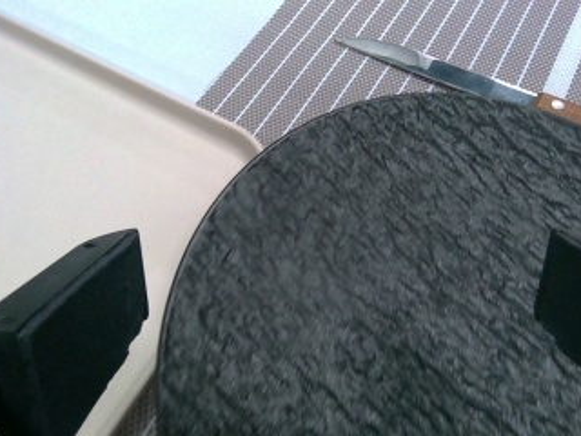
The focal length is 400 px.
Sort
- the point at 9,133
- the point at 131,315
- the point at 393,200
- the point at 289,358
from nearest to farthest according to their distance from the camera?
the point at 131,315 → the point at 289,358 → the point at 393,200 → the point at 9,133

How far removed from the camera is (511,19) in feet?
0.723

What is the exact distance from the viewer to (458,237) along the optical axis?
154mm

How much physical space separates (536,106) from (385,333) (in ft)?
0.434

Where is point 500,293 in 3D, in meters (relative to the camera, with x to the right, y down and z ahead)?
(0.078, 0.028, 0.144)

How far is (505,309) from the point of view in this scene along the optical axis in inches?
5.58

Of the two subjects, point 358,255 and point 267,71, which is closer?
point 358,255

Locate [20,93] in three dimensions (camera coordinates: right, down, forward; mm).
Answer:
(-144, -66, 214)

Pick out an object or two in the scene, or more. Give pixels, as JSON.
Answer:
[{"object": "wooden-handled knife", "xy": [498, 89]}]

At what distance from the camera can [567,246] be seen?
8.0cm

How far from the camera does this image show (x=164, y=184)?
186mm

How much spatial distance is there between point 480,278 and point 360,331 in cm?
5.1

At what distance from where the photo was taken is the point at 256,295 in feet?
0.469

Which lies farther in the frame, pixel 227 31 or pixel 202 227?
pixel 227 31

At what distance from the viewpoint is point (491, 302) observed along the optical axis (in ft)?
0.470

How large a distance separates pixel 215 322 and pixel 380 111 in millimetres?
110

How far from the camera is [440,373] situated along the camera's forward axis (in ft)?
0.441

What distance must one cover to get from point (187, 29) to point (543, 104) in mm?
194
